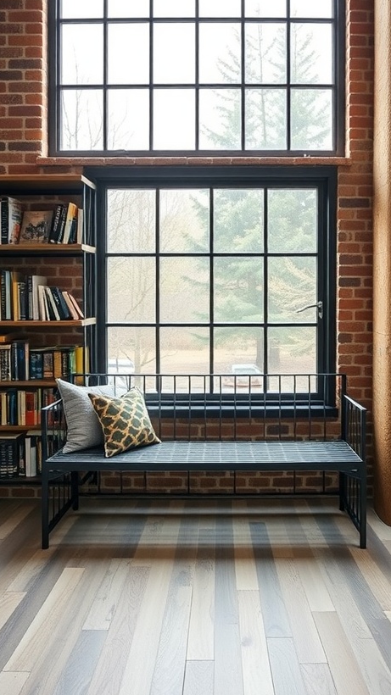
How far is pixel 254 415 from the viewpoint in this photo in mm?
3801

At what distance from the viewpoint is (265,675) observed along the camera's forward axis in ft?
6.76

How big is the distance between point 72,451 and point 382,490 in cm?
171

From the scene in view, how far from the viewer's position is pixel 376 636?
228cm

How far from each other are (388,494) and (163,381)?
148 cm

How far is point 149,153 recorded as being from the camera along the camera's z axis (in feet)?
12.4

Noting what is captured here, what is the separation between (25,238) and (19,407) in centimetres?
98

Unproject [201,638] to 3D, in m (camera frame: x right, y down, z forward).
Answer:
(0.02, 1.06, 2.29)

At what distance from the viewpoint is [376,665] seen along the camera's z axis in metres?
2.10

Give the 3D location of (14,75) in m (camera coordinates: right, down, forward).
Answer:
(-1.10, -1.66, 3.71)

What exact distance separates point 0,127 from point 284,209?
71.4 inches

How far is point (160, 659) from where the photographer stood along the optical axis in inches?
85.1

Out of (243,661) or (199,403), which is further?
(199,403)

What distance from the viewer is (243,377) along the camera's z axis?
12.7 ft

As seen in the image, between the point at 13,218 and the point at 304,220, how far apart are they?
174cm

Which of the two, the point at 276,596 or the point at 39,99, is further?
the point at 39,99

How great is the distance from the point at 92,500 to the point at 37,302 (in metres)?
1.24

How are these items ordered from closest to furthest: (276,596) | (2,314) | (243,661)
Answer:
1. (243,661)
2. (276,596)
3. (2,314)

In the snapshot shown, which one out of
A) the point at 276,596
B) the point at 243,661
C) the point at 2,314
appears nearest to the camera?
the point at 243,661

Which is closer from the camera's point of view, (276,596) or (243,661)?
(243,661)

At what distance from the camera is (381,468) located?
347 cm

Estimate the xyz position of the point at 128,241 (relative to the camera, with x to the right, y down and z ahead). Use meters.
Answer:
(-0.42, -0.67, 3.85)

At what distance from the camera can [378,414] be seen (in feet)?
11.6
